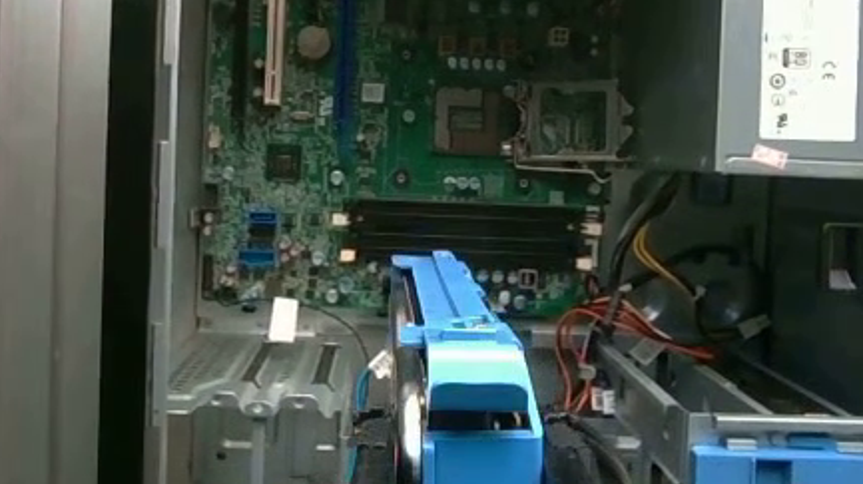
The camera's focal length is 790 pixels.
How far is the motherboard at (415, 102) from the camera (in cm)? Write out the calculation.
True span: about 24.3 cm
Edges: (208, 97), (619, 107)
Span in the image = sqrt((619 - 208)^2 + (107 - 97)^2) = 411 px
Distance = focal length * true span / span in the image = 790 * 24.3 / 411 = 46.7 cm
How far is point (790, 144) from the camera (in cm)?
34.1
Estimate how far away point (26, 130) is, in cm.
49.1
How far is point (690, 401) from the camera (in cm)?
44.6
